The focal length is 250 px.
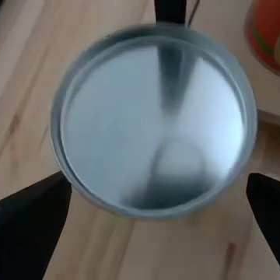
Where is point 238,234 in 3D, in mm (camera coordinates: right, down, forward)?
(59, 57, 150)

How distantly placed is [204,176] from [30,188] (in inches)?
2.20

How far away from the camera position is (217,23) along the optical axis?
0.143m

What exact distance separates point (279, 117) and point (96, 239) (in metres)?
0.128

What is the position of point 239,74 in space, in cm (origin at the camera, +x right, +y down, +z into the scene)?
(3.1, -2.1, 7.8)

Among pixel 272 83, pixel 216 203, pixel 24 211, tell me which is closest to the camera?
pixel 24 211

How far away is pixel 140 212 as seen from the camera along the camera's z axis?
7.2 centimetres

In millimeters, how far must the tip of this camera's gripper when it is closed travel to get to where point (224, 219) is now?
67

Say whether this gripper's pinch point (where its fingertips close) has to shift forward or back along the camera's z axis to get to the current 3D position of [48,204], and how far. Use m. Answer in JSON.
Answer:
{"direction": "back", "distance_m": 0.028}

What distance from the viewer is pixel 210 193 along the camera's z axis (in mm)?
71

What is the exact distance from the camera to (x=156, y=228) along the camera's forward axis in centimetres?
15.6

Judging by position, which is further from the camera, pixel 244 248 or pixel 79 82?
pixel 244 248

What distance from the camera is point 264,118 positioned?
0.136 meters

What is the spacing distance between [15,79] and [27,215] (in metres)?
0.152

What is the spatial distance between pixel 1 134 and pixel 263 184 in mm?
171

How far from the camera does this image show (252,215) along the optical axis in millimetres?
152

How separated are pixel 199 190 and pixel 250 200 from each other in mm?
48

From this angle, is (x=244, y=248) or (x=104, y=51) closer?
(x=104, y=51)

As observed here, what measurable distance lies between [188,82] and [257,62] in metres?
0.076

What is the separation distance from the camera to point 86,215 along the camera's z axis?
0.162m

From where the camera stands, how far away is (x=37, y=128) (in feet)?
0.589

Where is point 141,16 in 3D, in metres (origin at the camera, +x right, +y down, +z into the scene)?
(0.002, -0.095, 0.193)

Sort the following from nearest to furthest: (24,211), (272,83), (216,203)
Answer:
(24,211) < (272,83) < (216,203)

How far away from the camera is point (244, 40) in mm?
139

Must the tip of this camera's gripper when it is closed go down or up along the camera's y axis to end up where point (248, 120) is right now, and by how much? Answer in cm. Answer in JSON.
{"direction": "up", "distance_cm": 2.6}

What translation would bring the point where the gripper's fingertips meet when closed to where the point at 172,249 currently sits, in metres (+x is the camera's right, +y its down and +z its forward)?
(0.008, 0.046, 0.043)
